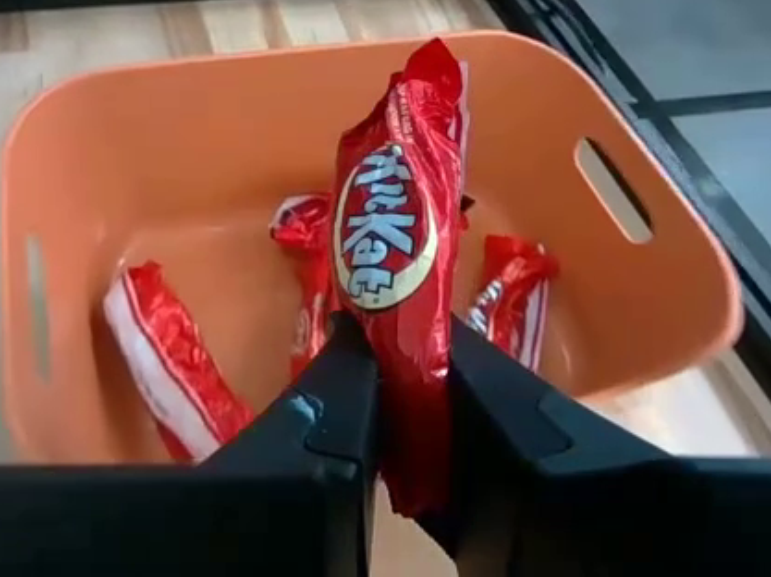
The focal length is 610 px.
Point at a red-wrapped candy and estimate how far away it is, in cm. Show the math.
Pixel: (400, 152)
Edges: (334, 272), (451, 278)
Apparent size = sqrt((451 - 334)^2 + (278 - 272)^2) = 117 px
Physical size: about 1.8 cm
Distance from the camera = focal length * physical size / apparent size = 610 * 1.8 / 117 = 9.4 cm
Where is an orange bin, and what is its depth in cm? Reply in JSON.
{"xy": [161, 150], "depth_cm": 22.6}
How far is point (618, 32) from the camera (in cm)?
194.7
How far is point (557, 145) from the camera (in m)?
0.243
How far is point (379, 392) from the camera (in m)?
0.084
